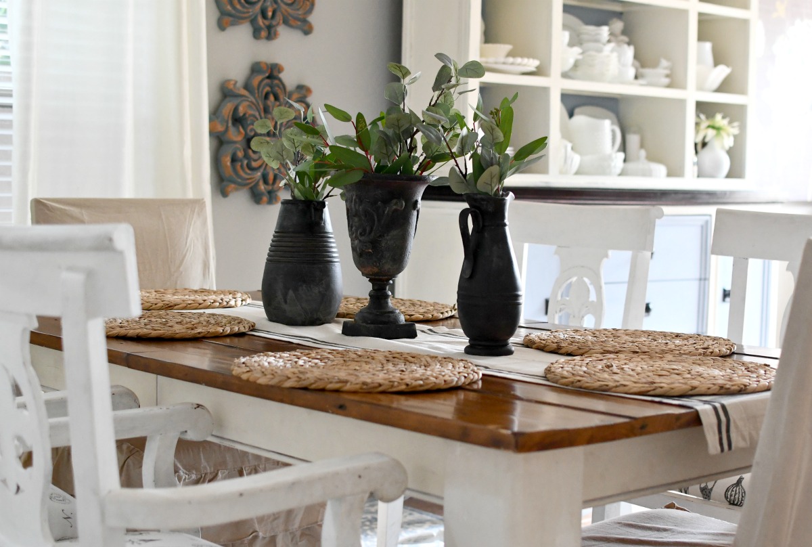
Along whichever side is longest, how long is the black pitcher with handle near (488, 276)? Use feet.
0.8 feet
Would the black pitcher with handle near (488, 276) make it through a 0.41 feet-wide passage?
yes
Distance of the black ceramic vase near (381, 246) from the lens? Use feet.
8.1 feet
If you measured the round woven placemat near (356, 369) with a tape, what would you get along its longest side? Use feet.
1.2 feet
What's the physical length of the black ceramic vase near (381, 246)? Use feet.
0.9 feet
